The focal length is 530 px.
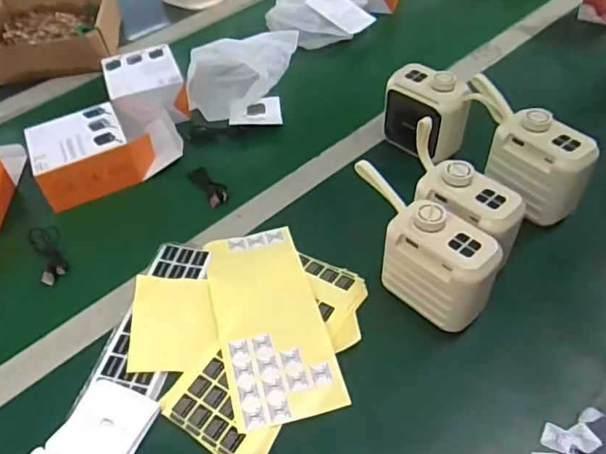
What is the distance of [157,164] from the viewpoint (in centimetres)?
65.7

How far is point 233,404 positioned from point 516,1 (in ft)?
3.064

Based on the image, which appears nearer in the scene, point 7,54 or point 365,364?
point 365,364

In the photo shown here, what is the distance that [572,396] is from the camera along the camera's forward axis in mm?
440

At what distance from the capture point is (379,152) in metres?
0.656

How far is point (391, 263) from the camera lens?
478mm

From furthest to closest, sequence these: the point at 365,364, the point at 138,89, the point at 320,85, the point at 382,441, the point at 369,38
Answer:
the point at 369,38 → the point at 320,85 → the point at 138,89 → the point at 365,364 → the point at 382,441

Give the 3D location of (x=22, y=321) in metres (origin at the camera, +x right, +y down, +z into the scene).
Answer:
(-0.297, 0.100, 0.539)

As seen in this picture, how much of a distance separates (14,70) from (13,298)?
1.417 ft

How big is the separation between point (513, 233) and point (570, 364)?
117 mm

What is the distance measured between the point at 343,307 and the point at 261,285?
82 mm

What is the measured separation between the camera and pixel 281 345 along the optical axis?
0.469 m

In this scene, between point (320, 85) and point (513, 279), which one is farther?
point (320, 85)

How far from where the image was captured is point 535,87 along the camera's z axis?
2.614 feet

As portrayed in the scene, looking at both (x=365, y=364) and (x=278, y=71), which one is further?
(x=278, y=71)

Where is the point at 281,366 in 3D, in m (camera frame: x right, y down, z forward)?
(-0.019, 0.121, 0.456)

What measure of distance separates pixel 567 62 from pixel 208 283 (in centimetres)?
64.4

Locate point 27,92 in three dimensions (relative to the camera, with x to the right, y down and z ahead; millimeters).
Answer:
(-436, -212, 801)

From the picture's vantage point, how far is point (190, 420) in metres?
0.427

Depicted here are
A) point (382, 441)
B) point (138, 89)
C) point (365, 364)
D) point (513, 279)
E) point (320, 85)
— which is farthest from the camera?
point (320, 85)

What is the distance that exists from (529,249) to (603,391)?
0.150m

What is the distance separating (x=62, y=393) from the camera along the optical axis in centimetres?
44.2

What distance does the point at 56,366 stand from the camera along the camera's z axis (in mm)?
466
